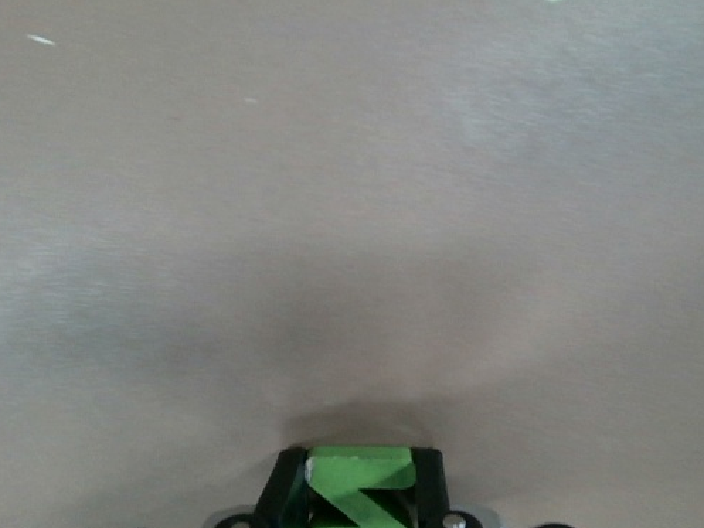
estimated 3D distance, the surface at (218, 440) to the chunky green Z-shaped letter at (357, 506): 44 mm
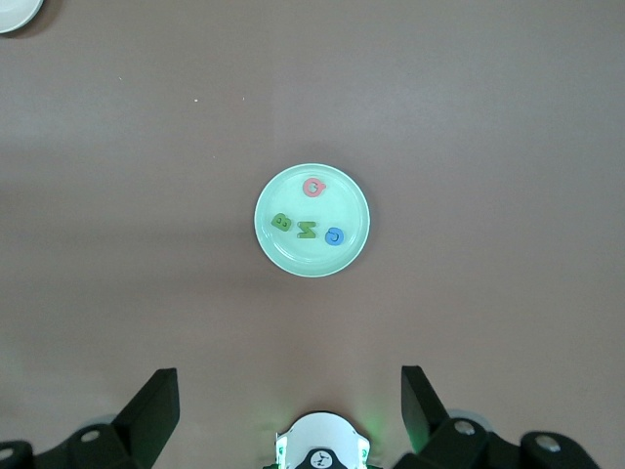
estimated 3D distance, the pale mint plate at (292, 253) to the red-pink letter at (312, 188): 123 mm
